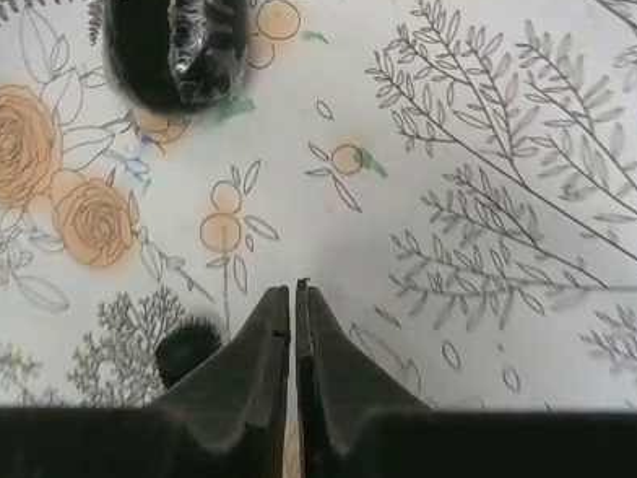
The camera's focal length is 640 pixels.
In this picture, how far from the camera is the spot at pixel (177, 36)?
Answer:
The camera is 0.155 m from the spot at pixel (177, 36).
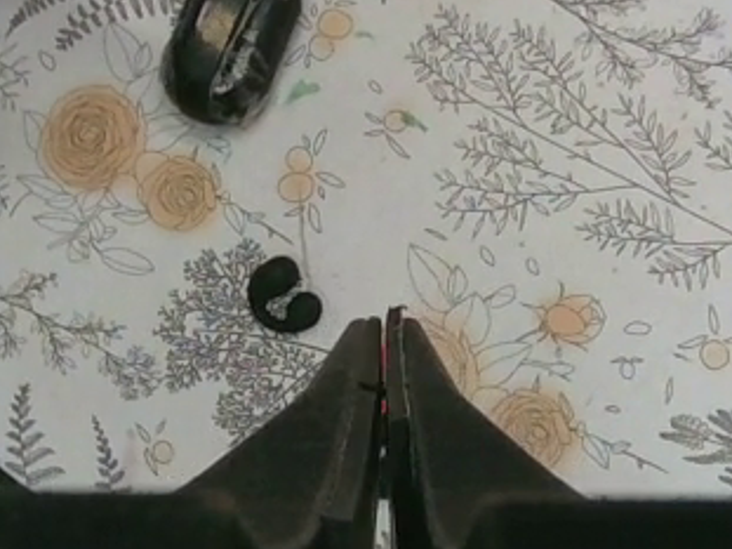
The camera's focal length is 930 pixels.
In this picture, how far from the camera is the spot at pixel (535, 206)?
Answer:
The camera is 0.312 m from the spot at pixel (535, 206).
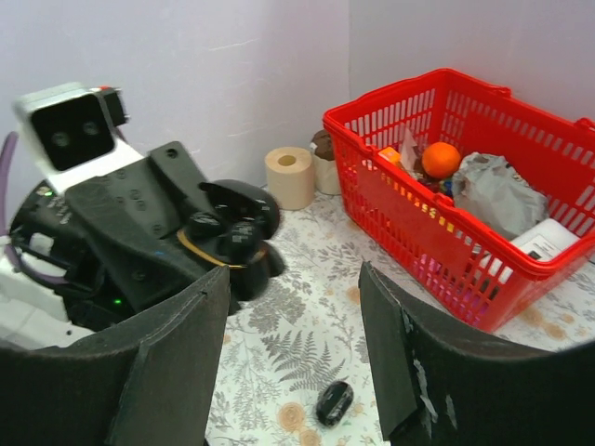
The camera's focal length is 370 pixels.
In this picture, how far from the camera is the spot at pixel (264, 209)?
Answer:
The camera is 0.162 m from the spot at pixel (264, 209).
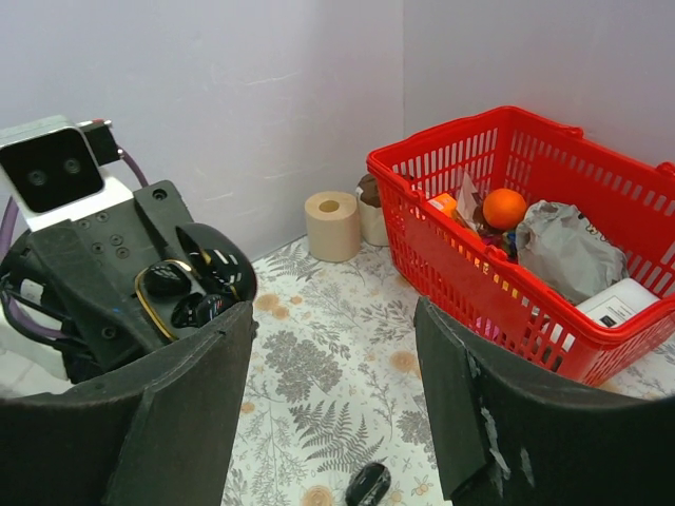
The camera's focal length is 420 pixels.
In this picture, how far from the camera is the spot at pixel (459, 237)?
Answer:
The camera is 0.519 m from the spot at pixel (459, 237).
